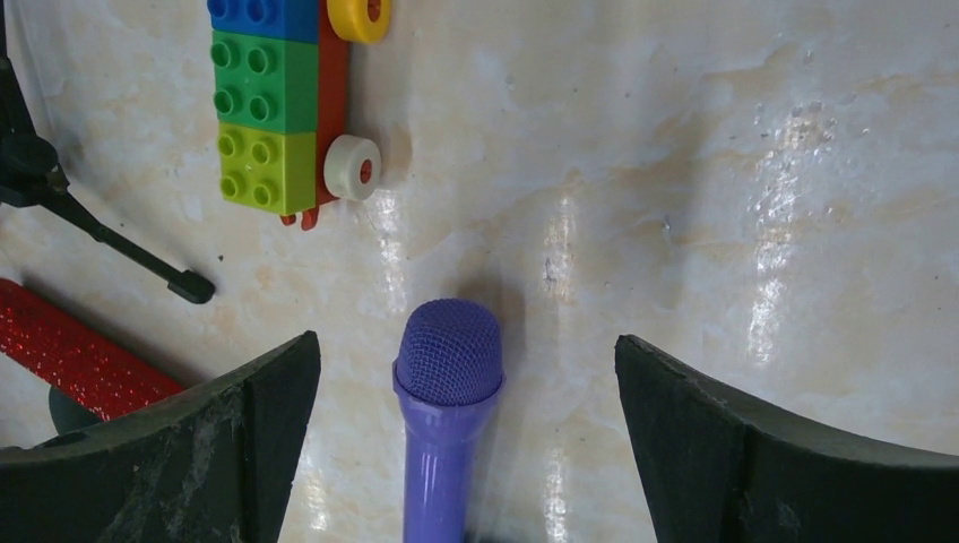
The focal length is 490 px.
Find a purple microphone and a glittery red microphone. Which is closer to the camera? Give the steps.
Purple microphone: at (448, 368), depth ≈ 19.3 cm
Glittery red microphone: at (75, 359), depth ≈ 30.4 cm
Depths: 19.3 < 30.4
Closer to the camera: purple microphone
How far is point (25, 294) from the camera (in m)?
0.328
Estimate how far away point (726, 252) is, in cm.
18.7
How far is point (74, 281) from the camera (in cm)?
32.8
